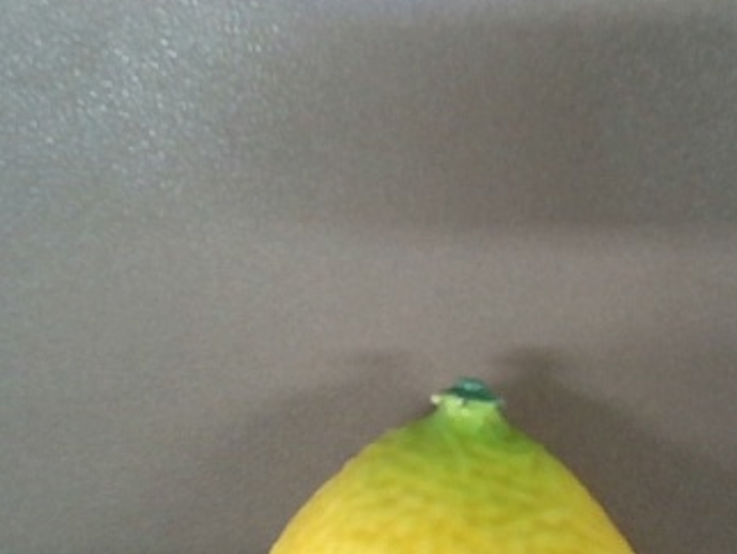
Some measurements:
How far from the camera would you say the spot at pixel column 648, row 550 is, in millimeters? 149 mm
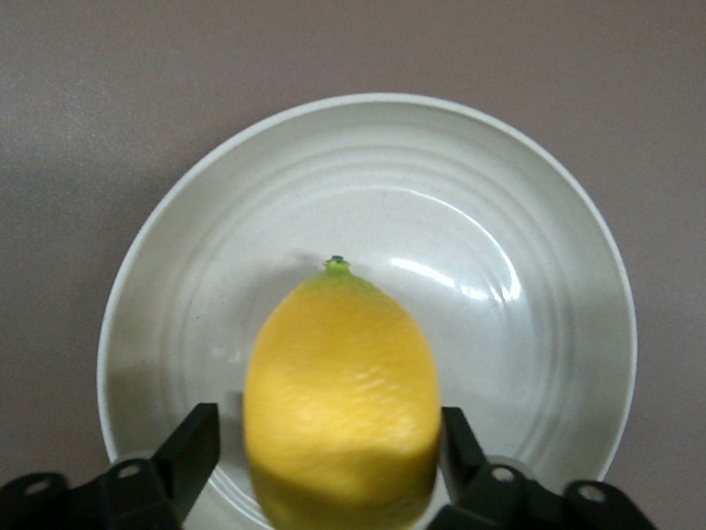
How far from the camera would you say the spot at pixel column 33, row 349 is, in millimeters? 156 mm
